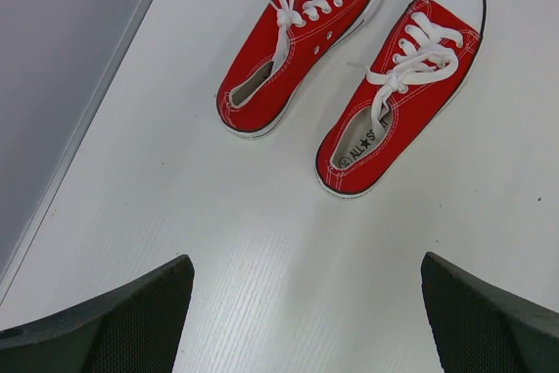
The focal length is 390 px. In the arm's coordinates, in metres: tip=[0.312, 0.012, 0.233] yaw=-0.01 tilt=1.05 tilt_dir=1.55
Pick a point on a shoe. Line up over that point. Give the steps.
Shoe: pixel (312, 12)
Where the gripper would land: (302, 273)
Offset right in the image ≈ 0.009 m
Offset up in the image ≈ 0.225 m
Image right, in the arm's axes = (cos(yaw), sin(yaw)) = (cos(-0.01), sin(-0.01)) = (1.000, -0.010)
Image up, in the arm's axes = (-sin(yaw), cos(yaw)) = (0.010, 1.000)
Move = offset right · image right + offset up · image up = 0.009 · (1.000, -0.010) + 0.225 · (0.010, 1.000) = (0.011, 0.225) m
Goal = tip + move = (0.312, 0.012) + (0.011, 0.225) = (0.323, 0.237) m
Length of the move = √(0.011² + 0.225²) = 0.225 m
Lined up already (within 0.02 m)? 0.225 ≥ 0.02, so no
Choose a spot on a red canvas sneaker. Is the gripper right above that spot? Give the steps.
Red canvas sneaker: pixel (425, 60)
Where the gripper would land: (302, 273)
Offset right in the image ≈ 0.110 m
Offset up in the image ≈ 0.188 m
Image right, in the arm's axes = (cos(yaw), sin(yaw)) = (cos(-0.01), sin(-0.01)) = (1.000, -0.010)
Image up, in the arm's axes = (-sin(yaw), cos(yaw)) = (0.010, 1.000)
Move = offset right · image right + offset up · image up = 0.110 · (1.000, -0.010) + 0.188 · (0.010, 1.000) = (0.112, 0.187) m
Goal = tip + move = (0.312, 0.012) + (0.112, 0.187) = (0.424, 0.199) m
Length of the move = √(0.112² + 0.187²) = 0.218 m
Lined up (within 0.02 m)? 0.218 ≥ 0.02, so no
